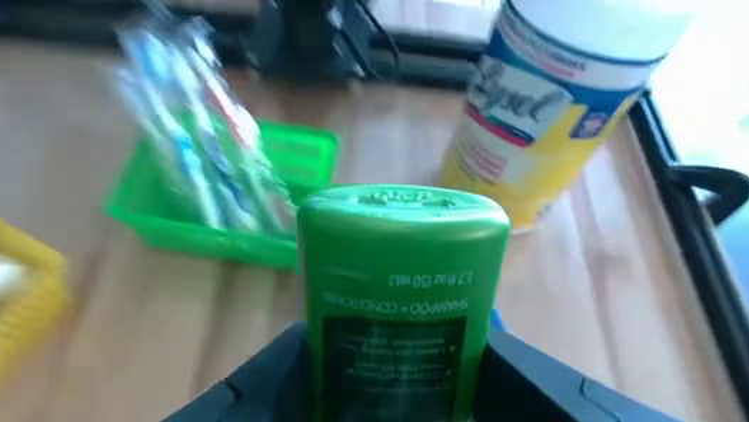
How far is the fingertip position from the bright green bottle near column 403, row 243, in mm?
39 millimeters.

